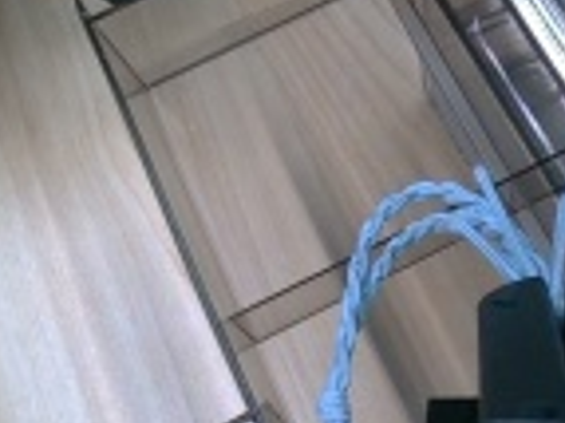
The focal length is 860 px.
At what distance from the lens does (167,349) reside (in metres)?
0.27

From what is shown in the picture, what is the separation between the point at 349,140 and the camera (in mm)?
285

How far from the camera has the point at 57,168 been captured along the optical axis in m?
0.31

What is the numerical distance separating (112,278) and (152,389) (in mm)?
39

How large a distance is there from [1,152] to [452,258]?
0.15 m

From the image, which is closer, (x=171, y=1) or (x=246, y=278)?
(x=171, y=1)

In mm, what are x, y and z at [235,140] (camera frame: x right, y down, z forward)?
(-14, -23, 294)

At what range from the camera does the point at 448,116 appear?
277 mm

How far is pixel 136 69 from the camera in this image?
8.54 inches

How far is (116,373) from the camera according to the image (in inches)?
10.67

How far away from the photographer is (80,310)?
0.28 m

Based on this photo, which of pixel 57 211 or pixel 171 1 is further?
pixel 57 211

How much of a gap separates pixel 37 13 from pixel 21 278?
0.326 ft

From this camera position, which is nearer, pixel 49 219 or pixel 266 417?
pixel 266 417

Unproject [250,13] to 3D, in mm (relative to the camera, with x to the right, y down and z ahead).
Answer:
(-6, -46, 214)

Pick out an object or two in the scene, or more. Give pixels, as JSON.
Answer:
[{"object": "light blue twisted cord", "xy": [353, 306]}]

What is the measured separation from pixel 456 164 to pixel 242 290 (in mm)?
78

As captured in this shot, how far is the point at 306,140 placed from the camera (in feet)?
0.95
